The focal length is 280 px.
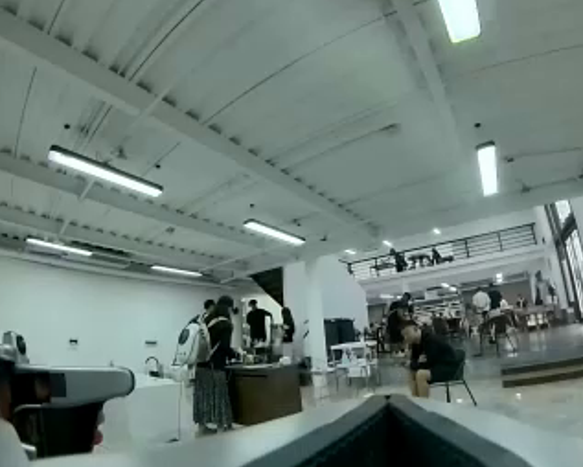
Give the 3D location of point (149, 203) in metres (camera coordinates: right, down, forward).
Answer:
(-1.889, -0.410, 3.778)

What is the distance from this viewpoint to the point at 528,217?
12.801 feet

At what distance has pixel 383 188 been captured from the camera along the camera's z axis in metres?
3.423

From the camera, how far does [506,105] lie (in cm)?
187.6

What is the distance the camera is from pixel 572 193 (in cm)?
265.9

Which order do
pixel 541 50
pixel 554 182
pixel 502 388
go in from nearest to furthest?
pixel 541 50 < pixel 502 388 < pixel 554 182

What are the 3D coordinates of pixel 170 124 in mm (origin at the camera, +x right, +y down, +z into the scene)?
(-1002, -866, 2252)

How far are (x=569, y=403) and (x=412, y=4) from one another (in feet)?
11.304

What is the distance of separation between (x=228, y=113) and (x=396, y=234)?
3.119m

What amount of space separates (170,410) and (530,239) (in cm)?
615.5

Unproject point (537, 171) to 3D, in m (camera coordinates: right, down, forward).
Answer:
(3.146, -0.923, 2.686)

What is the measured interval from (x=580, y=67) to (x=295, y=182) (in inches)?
120.22

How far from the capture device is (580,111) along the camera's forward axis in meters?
1.643

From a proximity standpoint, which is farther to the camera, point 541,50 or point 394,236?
point 394,236

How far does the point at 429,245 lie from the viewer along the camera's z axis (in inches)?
188.33

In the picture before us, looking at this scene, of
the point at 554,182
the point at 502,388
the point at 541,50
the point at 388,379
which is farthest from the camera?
the point at 388,379

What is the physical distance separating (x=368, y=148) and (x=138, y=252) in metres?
4.386

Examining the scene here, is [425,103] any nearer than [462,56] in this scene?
No

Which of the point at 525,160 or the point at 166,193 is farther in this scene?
the point at 166,193

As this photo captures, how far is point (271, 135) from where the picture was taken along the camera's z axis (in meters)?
2.608

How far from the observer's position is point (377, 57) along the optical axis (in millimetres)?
1730

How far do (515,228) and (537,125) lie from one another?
2817 millimetres

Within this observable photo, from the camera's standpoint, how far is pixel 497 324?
339.6cm
